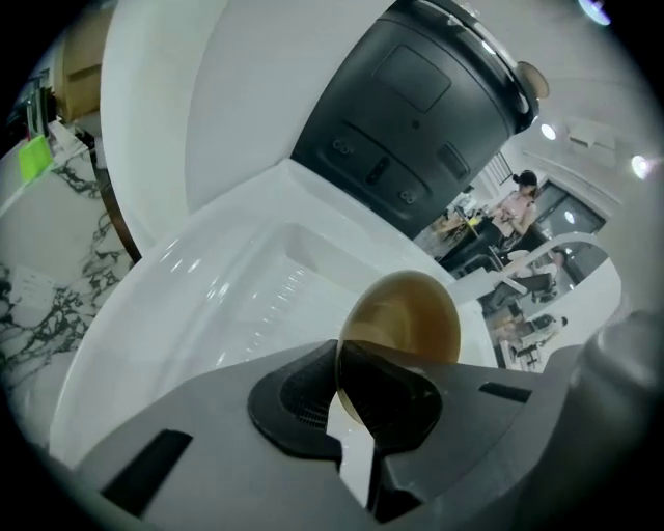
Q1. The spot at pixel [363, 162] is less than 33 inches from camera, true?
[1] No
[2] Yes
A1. [2] Yes

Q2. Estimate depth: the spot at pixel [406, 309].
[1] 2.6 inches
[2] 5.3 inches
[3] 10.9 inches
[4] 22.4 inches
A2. [2] 5.3 inches

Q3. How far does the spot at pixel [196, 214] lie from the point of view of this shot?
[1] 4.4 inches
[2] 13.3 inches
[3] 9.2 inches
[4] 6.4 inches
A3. [1] 4.4 inches

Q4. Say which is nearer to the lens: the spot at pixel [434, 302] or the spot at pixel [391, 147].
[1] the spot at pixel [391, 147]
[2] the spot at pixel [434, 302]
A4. [2] the spot at pixel [434, 302]

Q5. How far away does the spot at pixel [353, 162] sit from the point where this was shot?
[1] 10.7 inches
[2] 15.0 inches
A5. [2] 15.0 inches

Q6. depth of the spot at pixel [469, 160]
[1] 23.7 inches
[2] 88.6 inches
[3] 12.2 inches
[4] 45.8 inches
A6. [3] 12.2 inches

